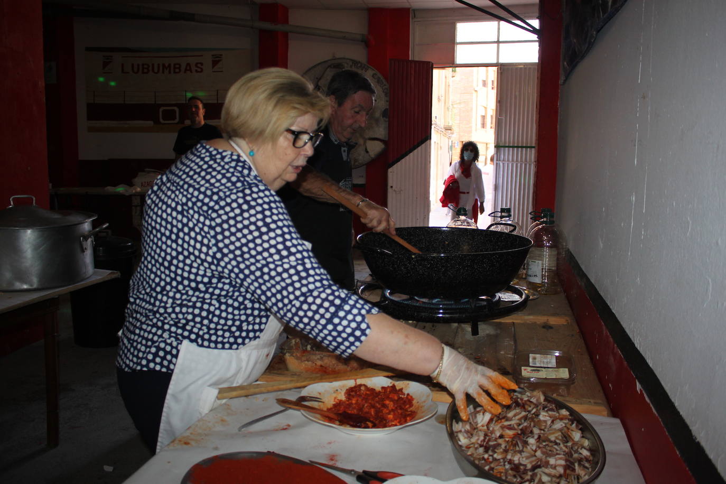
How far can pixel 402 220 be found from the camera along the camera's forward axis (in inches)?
314

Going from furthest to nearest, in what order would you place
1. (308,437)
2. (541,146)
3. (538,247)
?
(541,146)
(538,247)
(308,437)

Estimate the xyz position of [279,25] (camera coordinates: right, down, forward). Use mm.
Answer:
(-1166, -3020, 7703)

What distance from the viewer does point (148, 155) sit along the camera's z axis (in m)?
8.55

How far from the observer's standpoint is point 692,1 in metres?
0.96

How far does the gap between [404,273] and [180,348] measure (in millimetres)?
729

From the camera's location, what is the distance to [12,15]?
153 inches

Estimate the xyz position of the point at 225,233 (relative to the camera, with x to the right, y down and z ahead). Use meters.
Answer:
(-0.29, -0.02, 1.18)

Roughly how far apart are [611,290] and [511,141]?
663cm

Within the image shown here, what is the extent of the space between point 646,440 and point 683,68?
732 mm

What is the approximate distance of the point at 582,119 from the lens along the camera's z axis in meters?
2.45

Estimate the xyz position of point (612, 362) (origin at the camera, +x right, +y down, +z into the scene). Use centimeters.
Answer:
(65, 31, 145)

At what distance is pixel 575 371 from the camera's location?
1548mm

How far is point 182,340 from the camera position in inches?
54.7

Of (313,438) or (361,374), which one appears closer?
(313,438)

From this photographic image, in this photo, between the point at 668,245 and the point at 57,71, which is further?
the point at 57,71

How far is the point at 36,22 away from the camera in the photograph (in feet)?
13.3

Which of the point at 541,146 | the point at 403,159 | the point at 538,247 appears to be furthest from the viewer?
the point at 403,159

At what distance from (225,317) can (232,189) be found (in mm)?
349

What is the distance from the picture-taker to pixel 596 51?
208 cm

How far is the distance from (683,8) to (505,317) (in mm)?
1241

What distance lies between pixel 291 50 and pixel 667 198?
7.74 metres

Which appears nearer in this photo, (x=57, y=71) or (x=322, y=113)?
(x=322, y=113)
